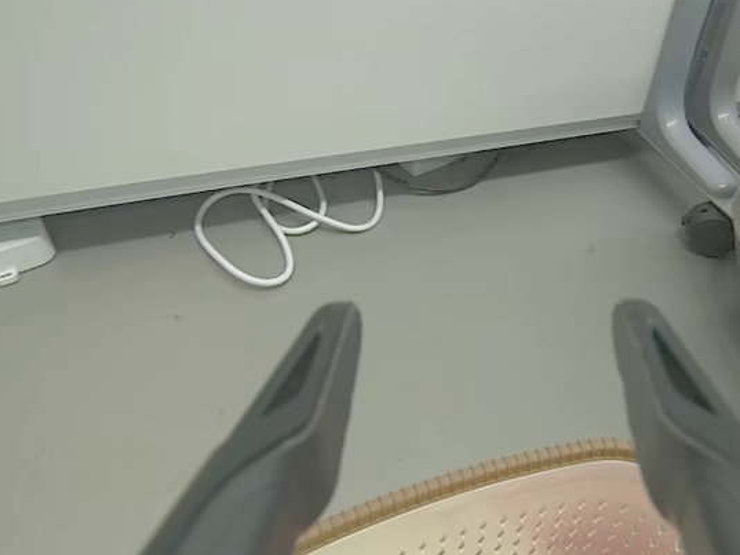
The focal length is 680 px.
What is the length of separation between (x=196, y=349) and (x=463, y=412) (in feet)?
0.80

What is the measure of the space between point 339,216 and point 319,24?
218mm

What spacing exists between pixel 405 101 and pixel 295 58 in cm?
11.7

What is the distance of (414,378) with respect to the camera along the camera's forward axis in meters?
0.60

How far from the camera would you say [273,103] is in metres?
0.65

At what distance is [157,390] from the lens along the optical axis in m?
0.60

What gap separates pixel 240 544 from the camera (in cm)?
7.1

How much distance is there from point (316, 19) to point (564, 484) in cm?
44.3

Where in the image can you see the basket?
[454,543]

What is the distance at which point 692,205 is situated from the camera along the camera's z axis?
75.9 cm

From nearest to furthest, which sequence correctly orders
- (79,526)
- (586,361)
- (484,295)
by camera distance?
(79,526) < (586,361) < (484,295)

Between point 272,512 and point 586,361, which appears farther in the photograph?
point 586,361

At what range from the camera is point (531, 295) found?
663 millimetres

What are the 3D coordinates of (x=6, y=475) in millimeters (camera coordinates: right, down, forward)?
(-265, 148, 554)

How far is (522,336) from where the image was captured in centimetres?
62.6

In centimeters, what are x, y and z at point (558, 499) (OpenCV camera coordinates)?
(11.2, 13.2, 38.5)

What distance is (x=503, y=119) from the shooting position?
2.364 feet

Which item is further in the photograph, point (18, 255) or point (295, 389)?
point (18, 255)
